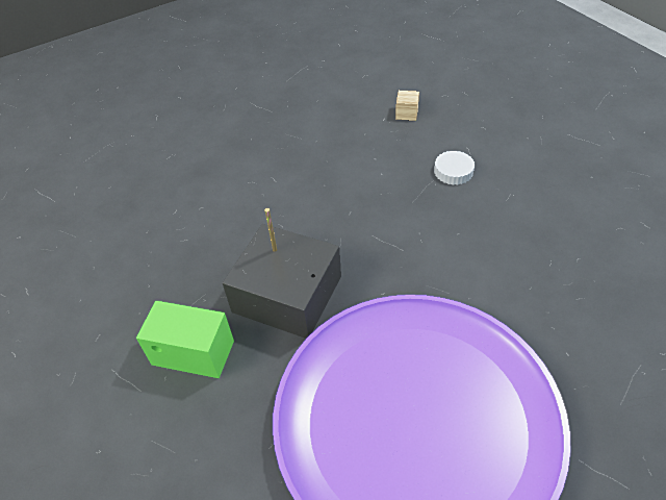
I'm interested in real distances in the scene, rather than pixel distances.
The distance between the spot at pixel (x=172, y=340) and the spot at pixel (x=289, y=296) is 11.2 centimetres.
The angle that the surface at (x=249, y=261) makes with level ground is 0°.
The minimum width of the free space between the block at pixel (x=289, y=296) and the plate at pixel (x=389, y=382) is 0.8 centimetres.
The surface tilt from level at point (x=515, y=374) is 19°.
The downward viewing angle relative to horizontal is 50°.
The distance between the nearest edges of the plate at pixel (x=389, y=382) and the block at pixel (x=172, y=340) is 6.3 centimetres.
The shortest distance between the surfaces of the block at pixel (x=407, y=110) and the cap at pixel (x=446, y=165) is 8.4 centimetres.
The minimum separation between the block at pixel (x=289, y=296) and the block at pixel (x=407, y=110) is 27.0 centimetres.
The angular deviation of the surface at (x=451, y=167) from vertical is 90°.
